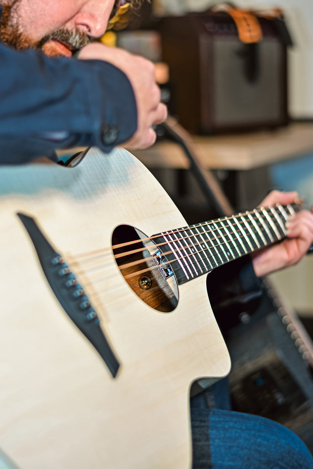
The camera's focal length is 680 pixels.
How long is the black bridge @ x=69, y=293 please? 7.8 in
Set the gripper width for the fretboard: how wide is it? 2.3 in
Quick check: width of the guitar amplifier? 14.5 in
